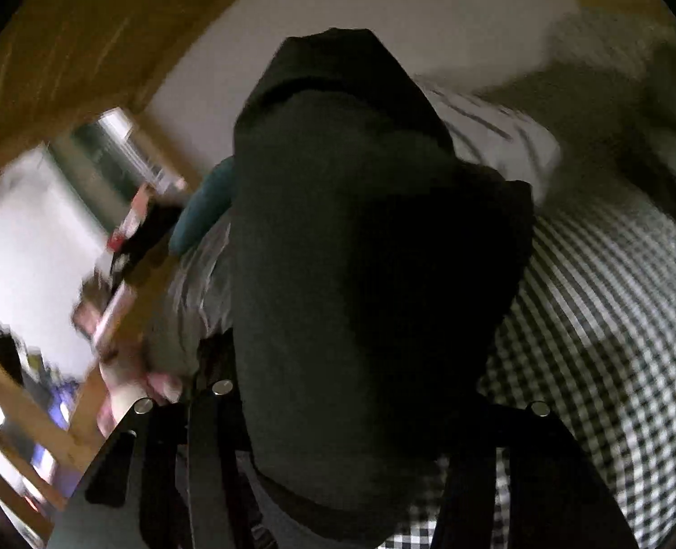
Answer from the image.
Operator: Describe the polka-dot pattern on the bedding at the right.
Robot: The bedding at the right is checked, not polka-dotted.
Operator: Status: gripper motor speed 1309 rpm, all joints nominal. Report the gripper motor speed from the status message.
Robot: 1309 rpm
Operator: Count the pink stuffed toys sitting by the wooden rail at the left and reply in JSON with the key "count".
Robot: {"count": 1}
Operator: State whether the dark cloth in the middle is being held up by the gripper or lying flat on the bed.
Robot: Held up by the gripper
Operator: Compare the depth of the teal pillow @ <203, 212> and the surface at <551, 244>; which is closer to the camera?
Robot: the surface at <551, 244>
